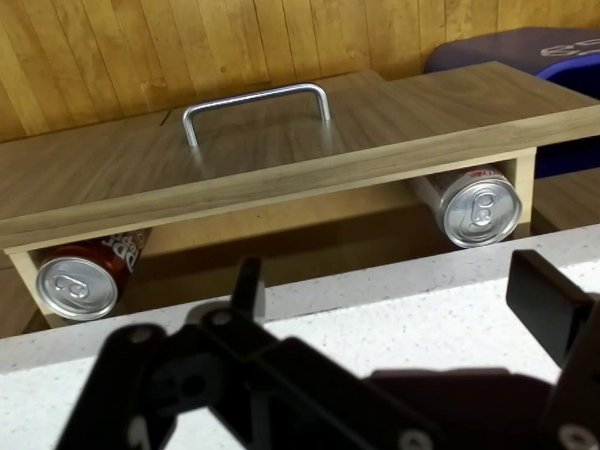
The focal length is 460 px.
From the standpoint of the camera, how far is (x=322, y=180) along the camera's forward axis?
0.939ft

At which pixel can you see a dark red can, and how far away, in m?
(79, 288), 0.316 m

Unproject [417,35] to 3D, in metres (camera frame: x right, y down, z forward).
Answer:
(0.261, -0.422, 1.010)

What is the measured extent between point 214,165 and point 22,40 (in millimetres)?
909

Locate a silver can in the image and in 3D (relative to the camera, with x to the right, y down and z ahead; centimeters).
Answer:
(481,209), at (12.3, -1.0, 30.8)

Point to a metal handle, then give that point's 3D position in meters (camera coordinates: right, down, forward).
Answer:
(257, 97), at (-0.031, -0.093, 0.330)

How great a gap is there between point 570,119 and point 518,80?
79 millimetres

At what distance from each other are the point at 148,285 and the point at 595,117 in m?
0.39

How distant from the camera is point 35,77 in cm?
99.0

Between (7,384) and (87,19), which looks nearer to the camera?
(7,384)

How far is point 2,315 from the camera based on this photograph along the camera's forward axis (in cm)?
39.9

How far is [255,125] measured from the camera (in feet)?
1.18

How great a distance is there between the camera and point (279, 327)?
280mm

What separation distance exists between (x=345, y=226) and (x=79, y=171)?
0.746ft

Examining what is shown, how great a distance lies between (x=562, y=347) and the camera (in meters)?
0.13

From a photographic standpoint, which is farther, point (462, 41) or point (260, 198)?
point (462, 41)

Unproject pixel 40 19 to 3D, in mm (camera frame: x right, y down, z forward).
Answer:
(-535, -425, 940)

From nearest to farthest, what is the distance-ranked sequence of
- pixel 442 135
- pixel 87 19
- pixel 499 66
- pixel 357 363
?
pixel 442 135 → pixel 357 363 → pixel 499 66 → pixel 87 19

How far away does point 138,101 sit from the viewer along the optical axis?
1.03 m

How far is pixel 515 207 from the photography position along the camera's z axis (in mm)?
312
